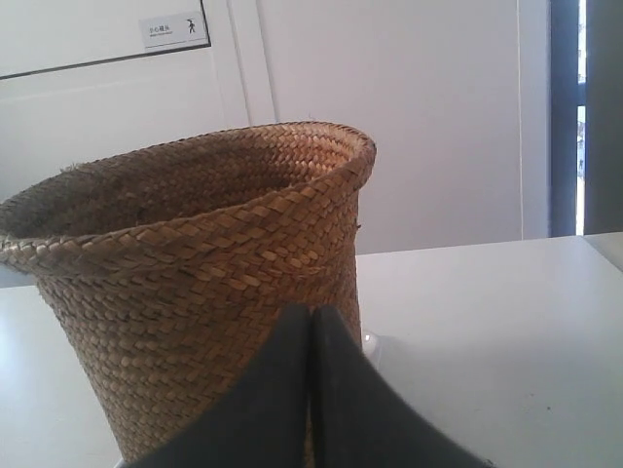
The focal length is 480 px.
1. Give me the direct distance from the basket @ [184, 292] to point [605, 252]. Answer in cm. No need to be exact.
58 cm
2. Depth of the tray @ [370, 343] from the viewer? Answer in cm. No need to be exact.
51 cm
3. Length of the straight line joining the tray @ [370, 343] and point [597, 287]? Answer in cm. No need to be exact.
27 cm
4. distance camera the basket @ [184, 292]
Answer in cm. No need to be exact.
25 cm
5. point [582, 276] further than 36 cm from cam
yes
